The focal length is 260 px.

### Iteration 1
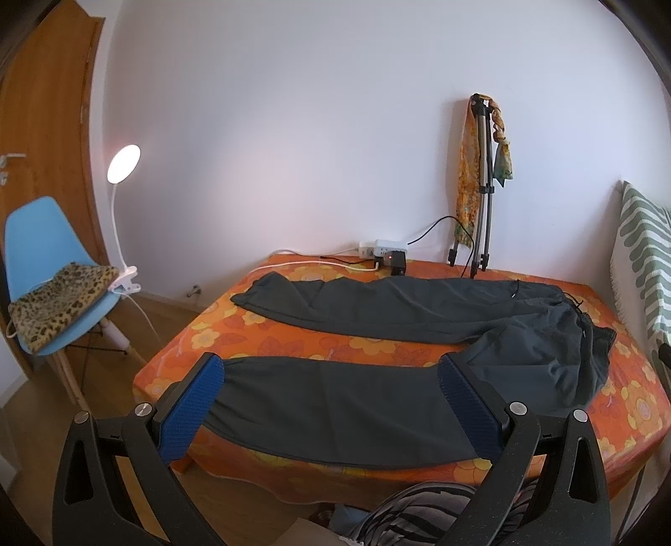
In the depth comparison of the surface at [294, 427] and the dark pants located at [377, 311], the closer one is the surface at [294, 427].
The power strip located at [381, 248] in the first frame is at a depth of 652 millimeters.
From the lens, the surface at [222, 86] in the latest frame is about 608 millimeters away.

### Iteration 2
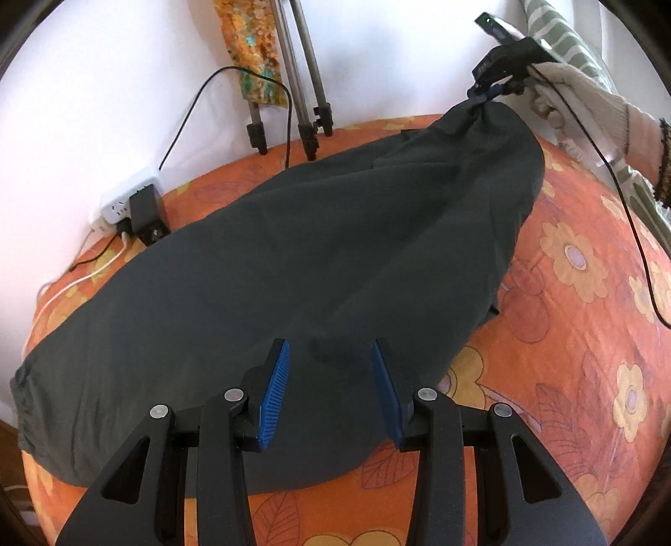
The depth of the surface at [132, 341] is 143 millimeters.
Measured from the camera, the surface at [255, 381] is 81 millimeters away.
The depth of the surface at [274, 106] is 287 millimeters.
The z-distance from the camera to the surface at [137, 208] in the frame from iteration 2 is 214 millimeters.
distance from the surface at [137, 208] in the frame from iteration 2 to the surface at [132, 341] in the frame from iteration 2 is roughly 156 millimeters
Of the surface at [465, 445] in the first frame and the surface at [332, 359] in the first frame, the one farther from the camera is the surface at [332, 359] in the first frame.
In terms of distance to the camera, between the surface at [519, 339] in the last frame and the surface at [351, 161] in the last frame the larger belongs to the surface at [351, 161] in the last frame.
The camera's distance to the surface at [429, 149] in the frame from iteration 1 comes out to 568 millimeters.
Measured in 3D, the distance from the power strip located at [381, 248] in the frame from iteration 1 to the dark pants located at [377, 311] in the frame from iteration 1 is 224 millimeters.
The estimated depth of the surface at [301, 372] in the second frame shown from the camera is 125 millimeters.
